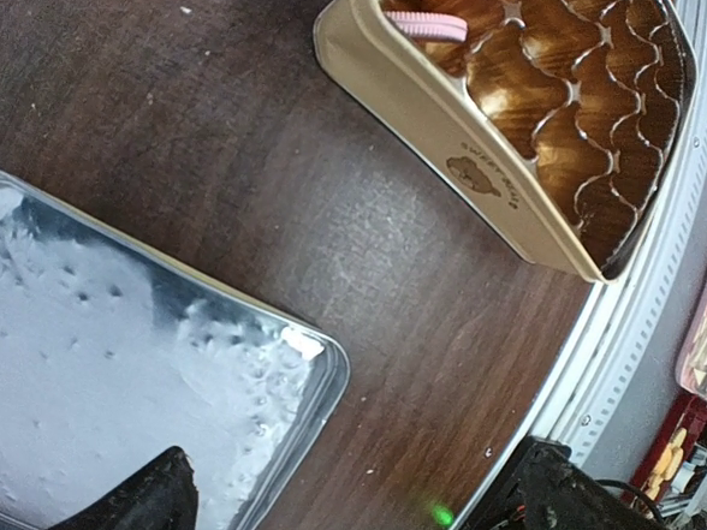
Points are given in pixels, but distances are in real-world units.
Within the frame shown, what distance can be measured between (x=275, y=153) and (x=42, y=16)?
0.12 m

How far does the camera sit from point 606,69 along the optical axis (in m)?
0.16

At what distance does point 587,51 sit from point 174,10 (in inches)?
7.13

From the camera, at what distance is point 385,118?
0.539ft

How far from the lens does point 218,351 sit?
0.16m

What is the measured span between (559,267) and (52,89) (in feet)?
0.79

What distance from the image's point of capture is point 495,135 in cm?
12.6

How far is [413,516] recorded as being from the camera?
0.24 m

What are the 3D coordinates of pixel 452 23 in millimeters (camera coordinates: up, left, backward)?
(85, -35, -123)

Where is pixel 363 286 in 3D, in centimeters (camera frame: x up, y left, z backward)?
(-1.0, -0.5, -18.5)

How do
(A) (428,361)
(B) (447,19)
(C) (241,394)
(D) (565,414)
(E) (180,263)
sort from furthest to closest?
(D) (565,414)
(A) (428,361)
(C) (241,394)
(E) (180,263)
(B) (447,19)

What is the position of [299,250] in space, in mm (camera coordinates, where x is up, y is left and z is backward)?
(6, 23, -170)

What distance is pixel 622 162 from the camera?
0.600 feet

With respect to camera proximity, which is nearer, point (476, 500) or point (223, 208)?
point (223, 208)

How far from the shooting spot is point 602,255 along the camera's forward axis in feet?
0.59

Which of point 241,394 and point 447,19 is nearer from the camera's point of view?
point 447,19

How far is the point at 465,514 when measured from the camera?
0.851ft

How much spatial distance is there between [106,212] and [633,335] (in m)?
0.38

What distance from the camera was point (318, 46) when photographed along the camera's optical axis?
0.488 ft

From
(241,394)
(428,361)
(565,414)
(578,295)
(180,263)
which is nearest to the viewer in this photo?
(180,263)

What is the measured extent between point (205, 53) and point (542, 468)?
7.00 inches

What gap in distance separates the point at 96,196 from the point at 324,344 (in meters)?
0.12

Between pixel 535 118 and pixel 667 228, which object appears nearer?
pixel 535 118
